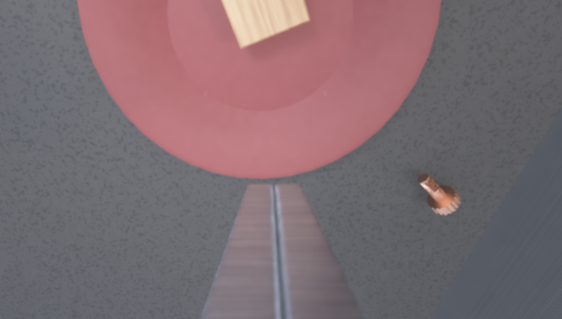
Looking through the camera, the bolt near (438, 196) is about 8.7 inches away.
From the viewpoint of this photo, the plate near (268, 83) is 7.2 inches away.
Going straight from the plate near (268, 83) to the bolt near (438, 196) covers 5.3 inches.
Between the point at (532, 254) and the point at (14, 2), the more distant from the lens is the point at (532, 254).
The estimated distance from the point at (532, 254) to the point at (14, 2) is 24.3 inches.
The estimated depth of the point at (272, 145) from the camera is 7.6 inches.
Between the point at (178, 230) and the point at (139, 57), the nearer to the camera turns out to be the point at (139, 57).
